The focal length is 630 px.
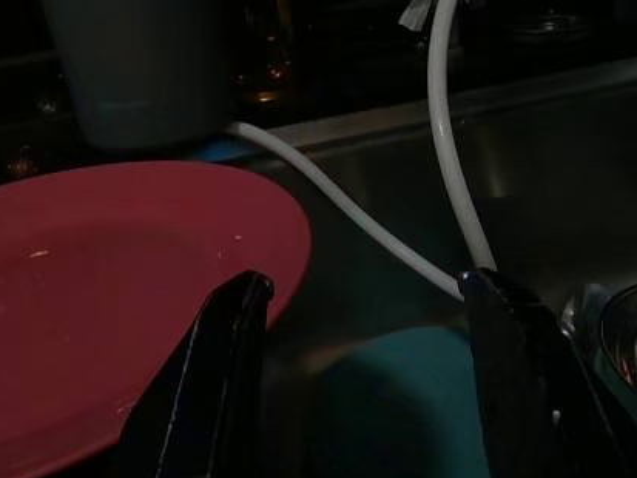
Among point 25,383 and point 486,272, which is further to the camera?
point 25,383

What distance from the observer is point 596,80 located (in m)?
0.509

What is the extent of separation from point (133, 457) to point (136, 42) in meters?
0.358

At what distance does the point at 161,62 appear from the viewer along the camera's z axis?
0.394 m

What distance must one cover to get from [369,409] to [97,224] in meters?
0.259

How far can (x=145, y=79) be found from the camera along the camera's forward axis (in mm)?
395

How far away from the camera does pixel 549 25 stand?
55.2 centimetres

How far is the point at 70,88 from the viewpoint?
41.9cm

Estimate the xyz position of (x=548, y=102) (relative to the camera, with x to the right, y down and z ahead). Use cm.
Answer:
(18.1, -10.7, 49.5)

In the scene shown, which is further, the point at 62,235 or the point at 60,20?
the point at 60,20

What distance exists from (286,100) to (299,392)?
221mm

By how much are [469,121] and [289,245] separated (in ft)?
0.981

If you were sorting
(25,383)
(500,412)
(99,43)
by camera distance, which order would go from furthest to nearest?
(99,43)
(25,383)
(500,412)

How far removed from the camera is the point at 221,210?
282 millimetres

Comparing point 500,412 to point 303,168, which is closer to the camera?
point 500,412

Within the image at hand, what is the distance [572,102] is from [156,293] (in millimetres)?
382

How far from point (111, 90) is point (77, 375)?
234 mm

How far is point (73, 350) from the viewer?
23.0cm

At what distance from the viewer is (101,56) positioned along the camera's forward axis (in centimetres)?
38.8

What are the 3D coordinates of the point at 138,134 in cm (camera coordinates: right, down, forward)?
(-11.6, -6.7, 40.9)

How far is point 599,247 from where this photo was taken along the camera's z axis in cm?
54.6

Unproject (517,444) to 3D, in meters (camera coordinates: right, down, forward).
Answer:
(0.026, 0.026, 0.082)

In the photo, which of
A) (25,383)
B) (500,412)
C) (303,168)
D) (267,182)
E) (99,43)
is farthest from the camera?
(303,168)
